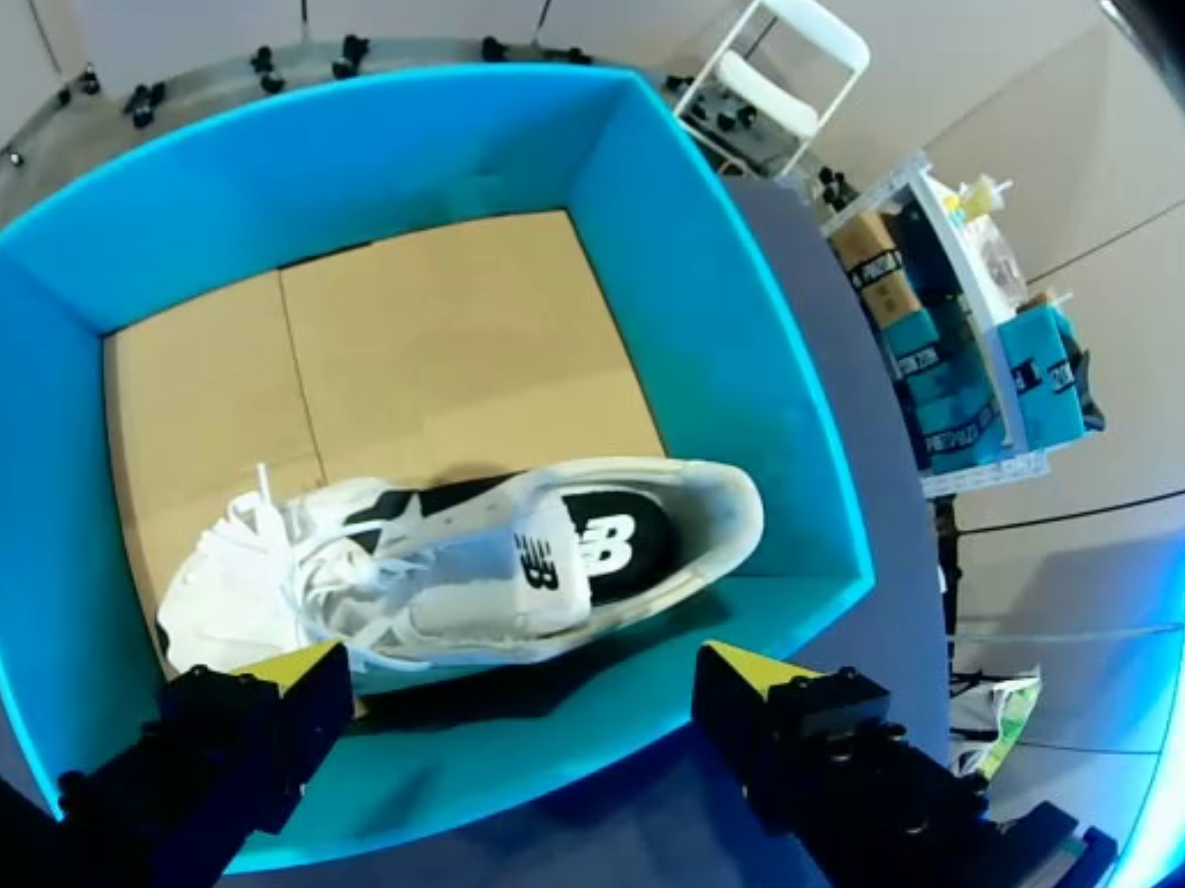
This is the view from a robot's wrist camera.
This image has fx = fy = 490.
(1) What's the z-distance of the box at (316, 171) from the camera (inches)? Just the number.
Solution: 8.1
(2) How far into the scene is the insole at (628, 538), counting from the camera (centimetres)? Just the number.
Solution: 25.1
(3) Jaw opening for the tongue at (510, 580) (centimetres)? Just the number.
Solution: 4.2
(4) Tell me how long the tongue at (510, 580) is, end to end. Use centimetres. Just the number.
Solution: 6.7
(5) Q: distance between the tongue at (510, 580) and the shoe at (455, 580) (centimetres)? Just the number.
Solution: 2.1
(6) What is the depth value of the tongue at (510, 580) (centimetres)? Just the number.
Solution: 17.9
